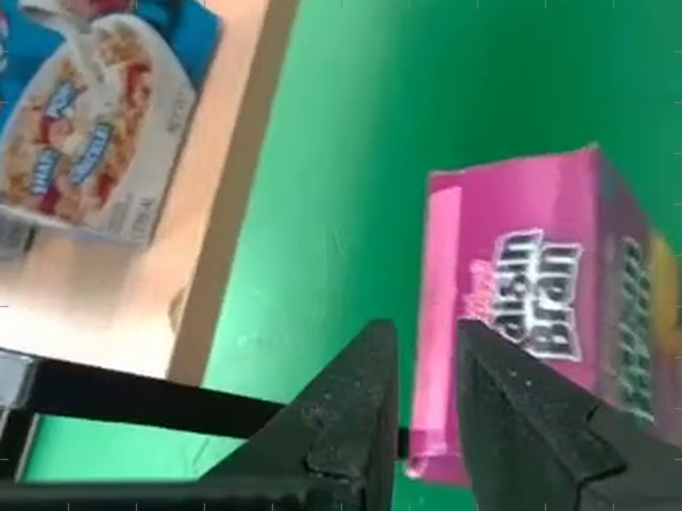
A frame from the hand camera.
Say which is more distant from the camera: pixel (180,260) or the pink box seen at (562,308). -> pixel (180,260)
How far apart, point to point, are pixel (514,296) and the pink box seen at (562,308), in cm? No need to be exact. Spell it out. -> one centimetre
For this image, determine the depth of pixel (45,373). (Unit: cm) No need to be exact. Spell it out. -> thirteen centimetres
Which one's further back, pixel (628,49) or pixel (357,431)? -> pixel (628,49)
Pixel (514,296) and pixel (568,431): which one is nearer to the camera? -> pixel (568,431)
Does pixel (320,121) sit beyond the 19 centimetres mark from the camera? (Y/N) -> Y
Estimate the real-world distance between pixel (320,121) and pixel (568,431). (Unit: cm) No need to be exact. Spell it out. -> thirty-two centimetres
